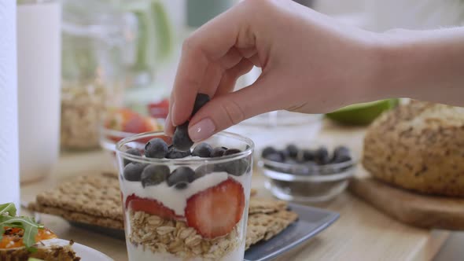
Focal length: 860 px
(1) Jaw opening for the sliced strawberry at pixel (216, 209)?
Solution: 3.0 cm
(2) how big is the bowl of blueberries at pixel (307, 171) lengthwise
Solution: 8.1 cm
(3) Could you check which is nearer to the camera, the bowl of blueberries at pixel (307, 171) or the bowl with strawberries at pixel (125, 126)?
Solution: the bowl of blueberries
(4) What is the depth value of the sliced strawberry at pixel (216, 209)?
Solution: 52.4 cm
